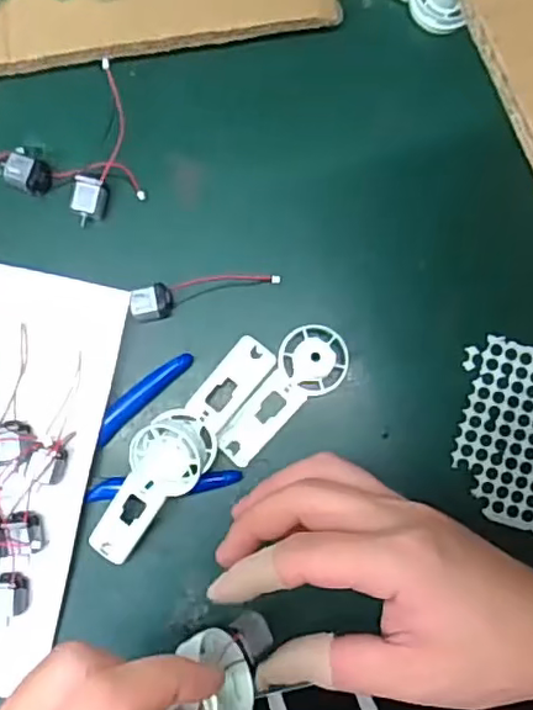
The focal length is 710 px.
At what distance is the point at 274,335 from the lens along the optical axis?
0.42 m

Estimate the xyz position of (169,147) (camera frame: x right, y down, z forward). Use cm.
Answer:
(-5.8, -12.2, 43.1)

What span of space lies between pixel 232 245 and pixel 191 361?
7.4 centimetres

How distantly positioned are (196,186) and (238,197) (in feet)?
0.09

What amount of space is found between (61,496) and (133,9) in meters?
0.28

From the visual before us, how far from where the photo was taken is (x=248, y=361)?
0.41 metres

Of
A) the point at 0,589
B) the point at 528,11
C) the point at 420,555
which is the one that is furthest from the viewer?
the point at 0,589

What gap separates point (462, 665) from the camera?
0.29 metres

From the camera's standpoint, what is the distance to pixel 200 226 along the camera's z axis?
432 millimetres

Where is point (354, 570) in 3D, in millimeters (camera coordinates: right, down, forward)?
(37, 92, 294)

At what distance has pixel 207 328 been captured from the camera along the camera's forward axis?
428 millimetres

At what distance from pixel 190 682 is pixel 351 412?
0.702 feet

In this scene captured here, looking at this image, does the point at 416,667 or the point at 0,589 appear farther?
the point at 0,589

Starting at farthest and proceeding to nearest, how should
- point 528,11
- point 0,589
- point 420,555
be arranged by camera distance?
point 0,589, point 420,555, point 528,11

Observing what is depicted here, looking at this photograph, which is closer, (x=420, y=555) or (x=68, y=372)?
(x=420, y=555)

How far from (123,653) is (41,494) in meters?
0.10

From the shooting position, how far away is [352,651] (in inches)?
11.81

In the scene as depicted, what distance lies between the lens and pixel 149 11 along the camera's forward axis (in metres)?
0.43

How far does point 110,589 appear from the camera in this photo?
0.40 m

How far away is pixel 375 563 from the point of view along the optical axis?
0.29 metres

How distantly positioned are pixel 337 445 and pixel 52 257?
203 mm

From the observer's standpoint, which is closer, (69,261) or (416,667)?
(416,667)

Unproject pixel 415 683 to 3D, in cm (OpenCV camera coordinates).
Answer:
(6.3, 14.0, 29.0)
